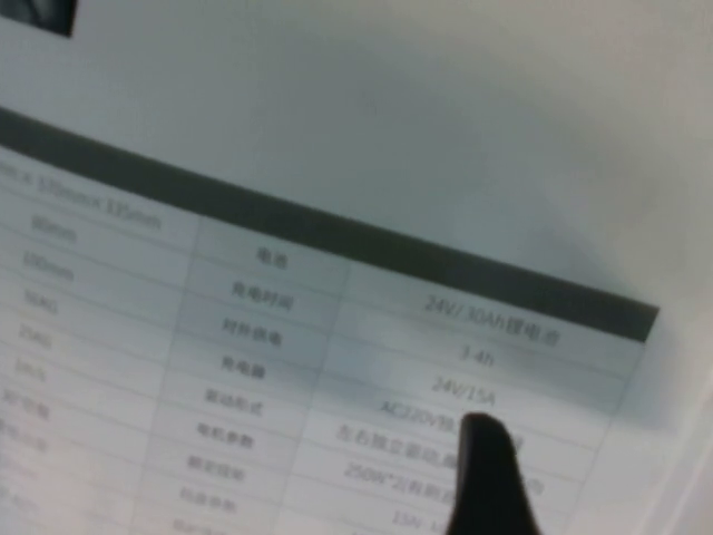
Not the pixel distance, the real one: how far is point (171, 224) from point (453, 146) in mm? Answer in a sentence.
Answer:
The straight-line distance between point (171, 224) and point (453, 146) is 64mm.
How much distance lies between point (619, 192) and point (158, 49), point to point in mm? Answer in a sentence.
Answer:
The distance from point (619, 192) to point (158, 49) is 100mm.
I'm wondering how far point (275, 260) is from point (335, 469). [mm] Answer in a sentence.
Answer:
Measured in 3D, the distance from point (335, 469) to point (275, 260) is 51mm.
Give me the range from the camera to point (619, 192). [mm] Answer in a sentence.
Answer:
Looking through the camera, point (619, 192) is about 135mm away.
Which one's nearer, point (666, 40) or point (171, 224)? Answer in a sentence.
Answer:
Looking at point (666, 40) and point (171, 224), what sits nearer the lens is point (666, 40).
